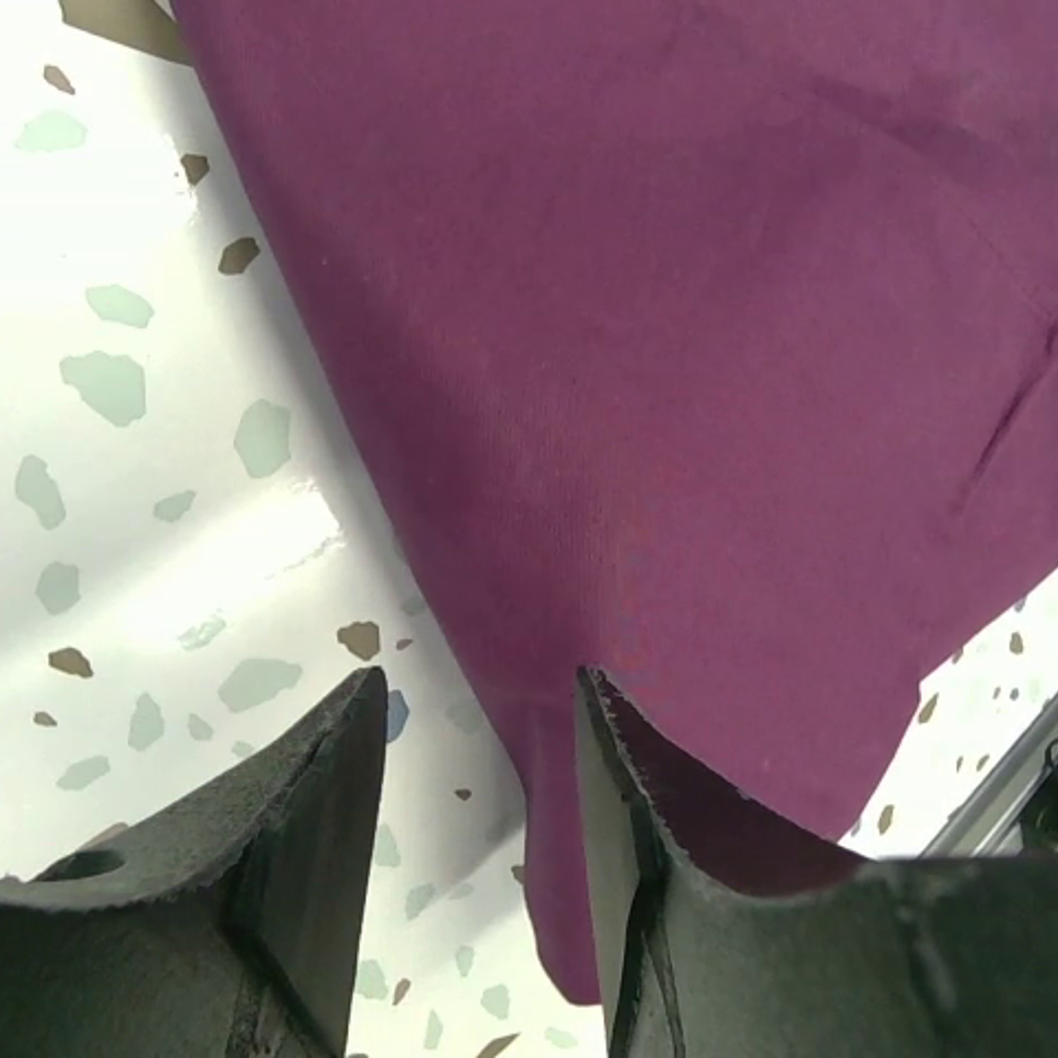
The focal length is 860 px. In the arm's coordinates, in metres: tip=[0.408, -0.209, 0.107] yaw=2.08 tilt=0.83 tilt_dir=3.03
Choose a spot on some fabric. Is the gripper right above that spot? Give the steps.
Fabric: pixel (743, 325)
Going straight down, the gripper lands at: (305, 570)
Error right in the picture ≈ 0.103 m
Error up in the picture ≈ 0.064 m
Picture right, in the arm's axes = (cos(yaw), sin(yaw)) = (cos(2.08), sin(2.08)) = (-0.487, 0.873)
Picture up, in the arm's axes = (-sin(yaw), cos(yaw)) = (-0.873, -0.487)
Move = error right × picture right + error up × picture up = 0.103 × (-0.487, 0.873) + 0.064 × (-0.873, -0.487) = (-0.106, 0.059) m
New position = tip + move = (0.408, -0.209) + (-0.106, 0.059) = (0.302, -0.150) m
Length of the move = √((-0.106)² + 0.059²) = 0.121 m
Lined up (within 0.02 m)? 0.121 ≥ 0.02, so no
